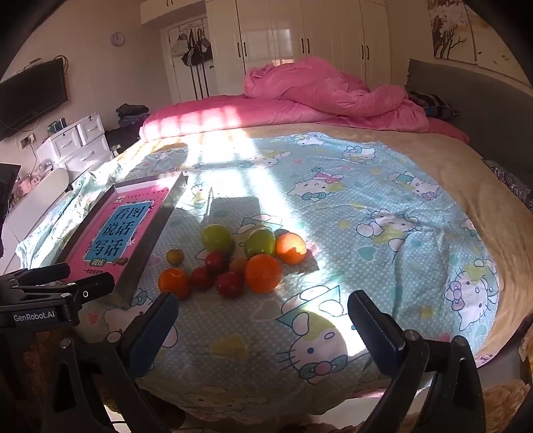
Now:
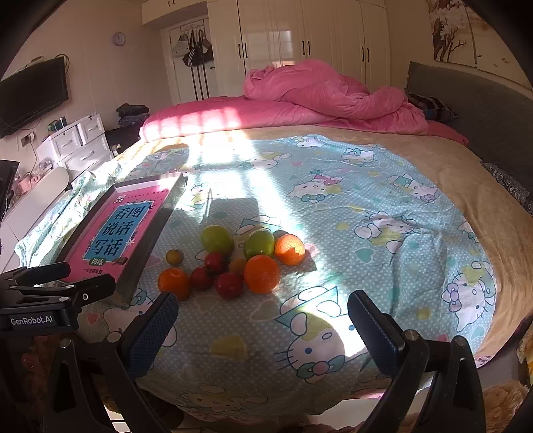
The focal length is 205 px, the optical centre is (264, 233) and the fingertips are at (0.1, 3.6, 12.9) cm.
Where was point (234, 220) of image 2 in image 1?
[234, 219]
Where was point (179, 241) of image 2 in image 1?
[179, 240]
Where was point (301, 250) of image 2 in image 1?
[303, 249]
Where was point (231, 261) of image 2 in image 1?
[231, 260]
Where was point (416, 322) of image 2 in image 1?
[419, 321]
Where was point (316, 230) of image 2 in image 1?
[317, 229]
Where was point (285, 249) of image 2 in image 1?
[286, 248]
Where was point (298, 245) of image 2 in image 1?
[300, 244]
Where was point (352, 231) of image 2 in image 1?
[354, 229]
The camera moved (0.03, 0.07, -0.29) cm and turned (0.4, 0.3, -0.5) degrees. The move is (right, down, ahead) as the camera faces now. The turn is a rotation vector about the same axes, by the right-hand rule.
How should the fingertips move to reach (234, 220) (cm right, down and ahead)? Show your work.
In image 1: (234, 219)
Lens distortion: small
Corrected for the turn = (234, 219) rotated by (-0.4, -0.3, 0.5) degrees = (233, 220)
Disparity in x = 233 - 234 = -1 px, too small to triangulate
Estimated depth ≈ 32.5 cm
Right of the camera ≈ -4.8 cm
Down from the camera ≈ -1.9 cm
From the fingertips = (right, down, depth) - fingertips = (-4.8, -1.9, 32.5) - (0.1, 3.6, 12.9) = (-4.9, -5.5, 19.6) cm
Between the fingers? no
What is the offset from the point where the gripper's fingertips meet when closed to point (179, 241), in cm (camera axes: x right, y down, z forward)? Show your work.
In image 1: (179, 240)
Lens distortion: small
Corrected for the turn = (179, 240) rotated by (-0.4, -0.3, 0.5) degrees = (178, 241)
Disparity in x = 178 - 179 = -1 px, too small to triangulate
Estimated depth ≈ 29.9 cm
Right of the camera ≈ -13.2 cm
Down from the camera ≈ 1.3 cm
From the fingertips = (right, down, depth) - fingertips = (-13.2, 1.3, 29.9) - (0.1, 3.6, 12.9) = (-13.3, -2.3, 17.0) cm
Between the fingers? no
